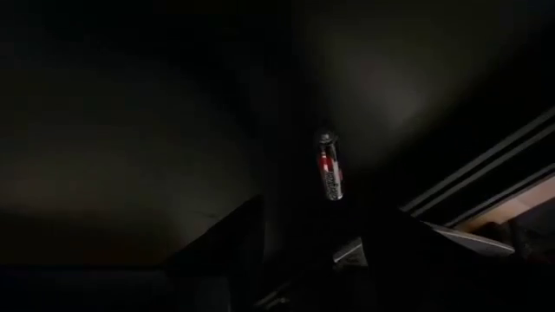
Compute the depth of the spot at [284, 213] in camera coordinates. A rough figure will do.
16 cm
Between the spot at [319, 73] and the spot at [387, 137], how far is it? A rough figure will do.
5 cm
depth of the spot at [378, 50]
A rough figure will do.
10 cm
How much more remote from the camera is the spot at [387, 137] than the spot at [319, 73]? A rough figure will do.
3 cm
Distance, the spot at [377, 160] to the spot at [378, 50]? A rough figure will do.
6 cm
